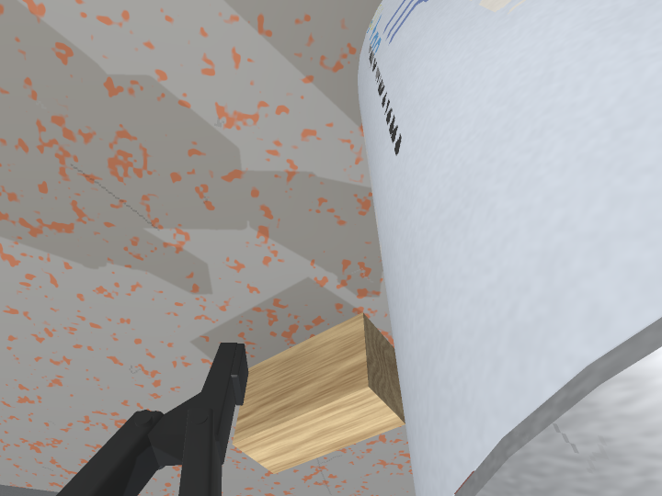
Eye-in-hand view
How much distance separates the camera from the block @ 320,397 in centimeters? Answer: roughly 15.6 centimeters
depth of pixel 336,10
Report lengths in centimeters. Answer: roughly 11.5 centimeters
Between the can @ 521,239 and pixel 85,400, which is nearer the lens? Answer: the can @ 521,239
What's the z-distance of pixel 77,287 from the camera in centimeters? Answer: roughly 16.9 centimeters
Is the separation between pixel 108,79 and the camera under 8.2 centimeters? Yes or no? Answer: no
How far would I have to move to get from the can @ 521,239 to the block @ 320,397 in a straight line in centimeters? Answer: roughly 14.1 centimeters
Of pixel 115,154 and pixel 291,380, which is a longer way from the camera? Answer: pixel 291,380
